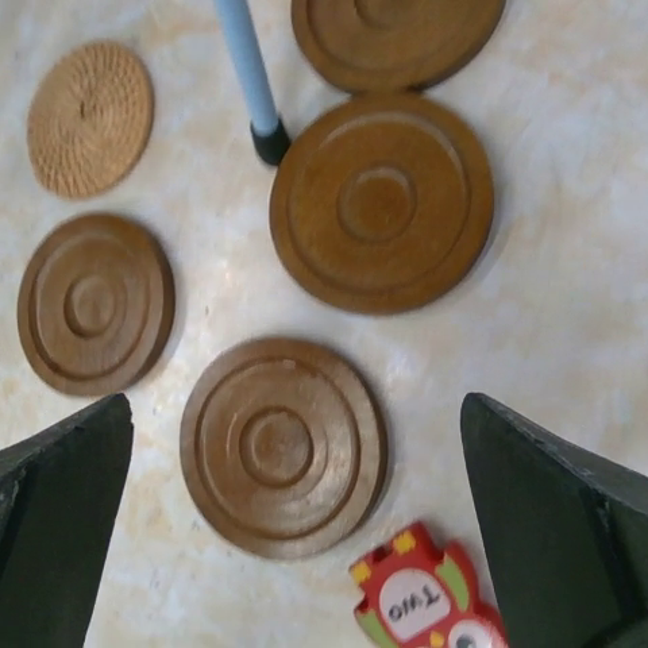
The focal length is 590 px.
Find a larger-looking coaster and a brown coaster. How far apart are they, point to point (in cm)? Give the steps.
Larger-looking coaster: pixel (380, 46), depth ≈ 28.9 cm
Brown coaster: pixel (284, 435), depth ≈ 29.1 cm
Offset across the image ≈ 19.9 cm
Depth offset = 29.1 − 28.9 = 0.2 cm
Distance = √(offset across the image² + depth offset²) = √(19.9² + 0.2²) = 19.9 cm
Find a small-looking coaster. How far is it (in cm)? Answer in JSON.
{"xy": [97, 289], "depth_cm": 34.3}
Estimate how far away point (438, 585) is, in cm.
24.6
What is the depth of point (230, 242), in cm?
32.1
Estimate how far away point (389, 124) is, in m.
0.282
